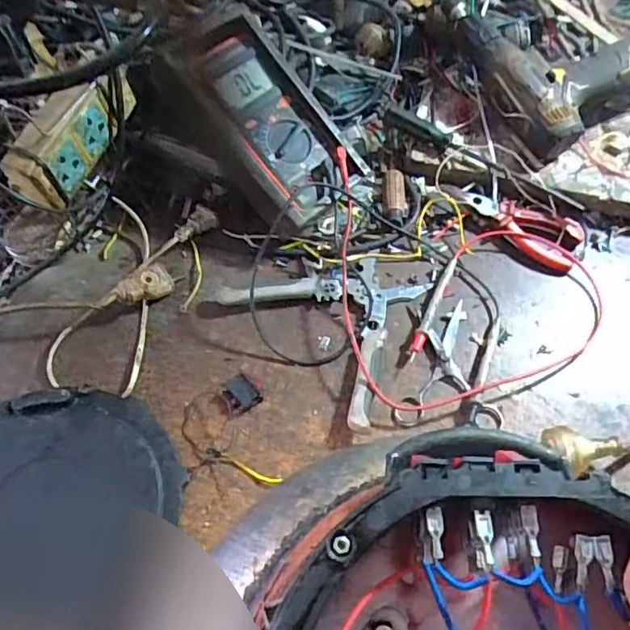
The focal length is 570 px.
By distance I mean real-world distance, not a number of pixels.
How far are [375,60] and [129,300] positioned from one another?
1.447ft

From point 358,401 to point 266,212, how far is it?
0.684 feet

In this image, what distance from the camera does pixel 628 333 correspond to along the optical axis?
523 millimetres

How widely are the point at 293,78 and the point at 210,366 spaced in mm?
297

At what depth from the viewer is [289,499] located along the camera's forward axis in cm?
31.7

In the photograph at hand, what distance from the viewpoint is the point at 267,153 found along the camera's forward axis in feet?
1.802

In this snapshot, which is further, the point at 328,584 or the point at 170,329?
the point at 170,329

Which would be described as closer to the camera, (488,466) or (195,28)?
(488,466)

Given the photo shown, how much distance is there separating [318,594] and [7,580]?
1.026 ft

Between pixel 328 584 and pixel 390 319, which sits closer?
pixel 328 584

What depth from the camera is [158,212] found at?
593 millimetres

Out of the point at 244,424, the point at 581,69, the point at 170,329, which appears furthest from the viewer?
the point at 581,69

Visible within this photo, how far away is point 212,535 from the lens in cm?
42.6

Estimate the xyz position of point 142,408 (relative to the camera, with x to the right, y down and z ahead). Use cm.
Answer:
(-14.2, 7.7, 47.3)

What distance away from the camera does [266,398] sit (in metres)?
0.482

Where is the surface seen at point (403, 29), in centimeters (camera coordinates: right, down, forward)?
(11.1, -35.8, 71.8)

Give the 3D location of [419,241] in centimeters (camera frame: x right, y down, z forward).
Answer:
(10.4, -7.3, 56.8)

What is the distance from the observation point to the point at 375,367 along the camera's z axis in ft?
1.604

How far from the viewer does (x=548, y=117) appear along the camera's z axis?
0.551 metres

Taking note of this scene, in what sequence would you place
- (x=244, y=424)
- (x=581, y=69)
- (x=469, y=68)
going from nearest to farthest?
(x=244, y=424) < (x=581, y=69) < (x=469, y=68)

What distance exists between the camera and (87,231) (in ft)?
1.885

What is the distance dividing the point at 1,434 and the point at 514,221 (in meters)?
0.496

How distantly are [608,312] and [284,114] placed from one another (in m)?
0.361
